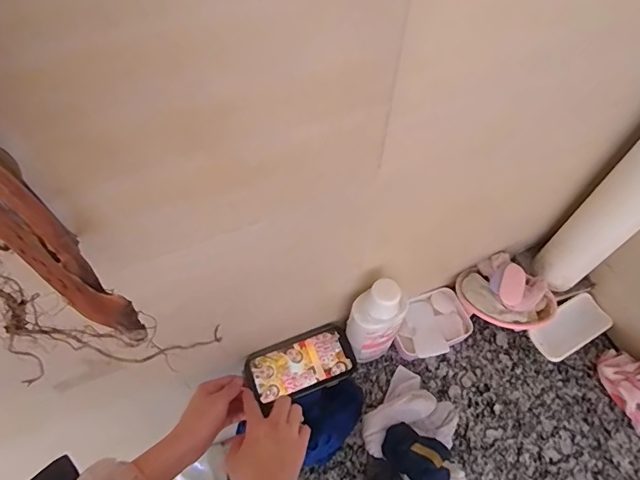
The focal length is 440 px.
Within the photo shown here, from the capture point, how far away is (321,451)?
0.59 meters

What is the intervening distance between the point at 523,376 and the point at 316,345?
0.34 metres

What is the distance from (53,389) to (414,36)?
0.51 metres

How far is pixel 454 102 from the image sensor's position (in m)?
0.37

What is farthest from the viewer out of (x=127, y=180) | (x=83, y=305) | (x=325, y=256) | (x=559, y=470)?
(x=559, y=470)

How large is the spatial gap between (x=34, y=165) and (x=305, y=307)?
15.41 inches

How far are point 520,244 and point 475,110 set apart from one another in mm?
402

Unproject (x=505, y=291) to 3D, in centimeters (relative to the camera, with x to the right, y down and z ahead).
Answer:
(28.3, 7.8, 66.8)

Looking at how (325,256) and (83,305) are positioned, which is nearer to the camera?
(83,305)

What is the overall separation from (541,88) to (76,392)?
594 mm

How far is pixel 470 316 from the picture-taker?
28.85 inches

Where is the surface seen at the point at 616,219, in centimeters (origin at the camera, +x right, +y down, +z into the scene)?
(38.5, -2.6, 56.9)

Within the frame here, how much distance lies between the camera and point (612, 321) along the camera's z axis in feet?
2.35

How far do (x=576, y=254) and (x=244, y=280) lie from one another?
0.49 meters

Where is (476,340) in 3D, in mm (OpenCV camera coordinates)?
(263, 169, 731)

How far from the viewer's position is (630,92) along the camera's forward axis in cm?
45.2

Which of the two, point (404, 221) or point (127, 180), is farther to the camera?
point (404, 221)

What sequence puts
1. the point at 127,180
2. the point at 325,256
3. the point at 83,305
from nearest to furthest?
the point at 83,305, the point at 127,180, the point at 325,256

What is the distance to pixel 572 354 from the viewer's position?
0.72m

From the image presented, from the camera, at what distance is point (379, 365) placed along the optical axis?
70.6 centimetres

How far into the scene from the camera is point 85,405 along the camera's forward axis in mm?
561

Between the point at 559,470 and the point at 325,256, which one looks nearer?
the point at 325,256

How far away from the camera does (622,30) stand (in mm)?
373
